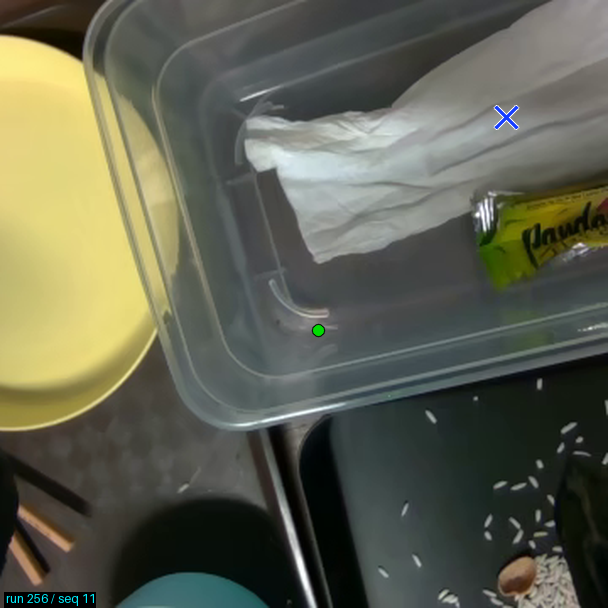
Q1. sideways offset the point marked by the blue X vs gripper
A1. 89 mm right or so.

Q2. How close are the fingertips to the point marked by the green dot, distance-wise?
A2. 161 mm away.

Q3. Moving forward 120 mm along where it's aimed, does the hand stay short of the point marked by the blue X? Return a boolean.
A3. True

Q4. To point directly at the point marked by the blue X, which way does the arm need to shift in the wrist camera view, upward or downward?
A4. Up from the camera's view.

